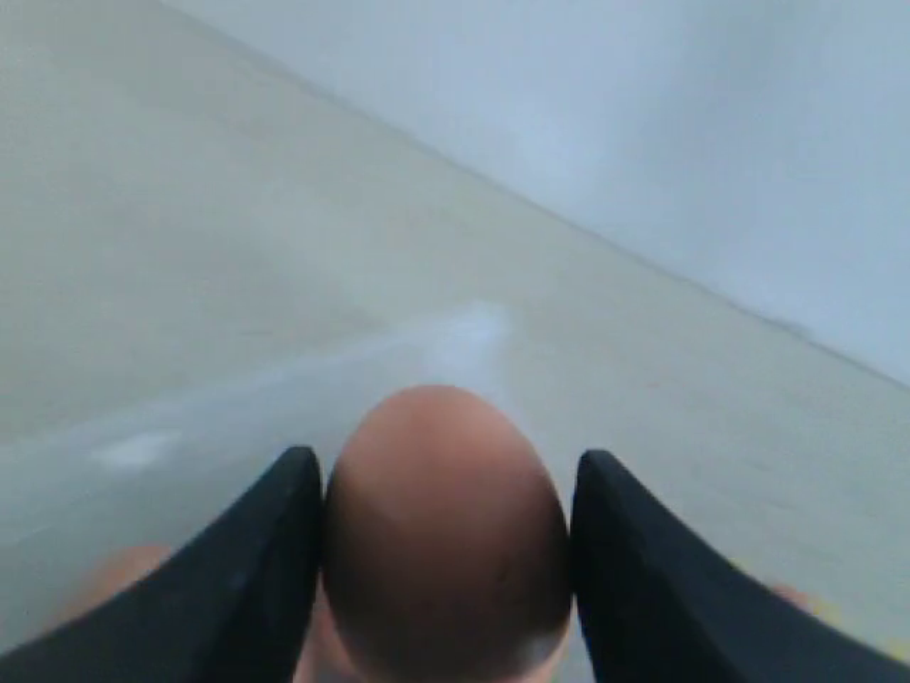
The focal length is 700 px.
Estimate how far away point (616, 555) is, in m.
0.094
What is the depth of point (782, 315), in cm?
48.6
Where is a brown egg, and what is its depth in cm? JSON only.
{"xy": [447, 565], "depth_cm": 9.7}
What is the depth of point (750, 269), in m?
0.475
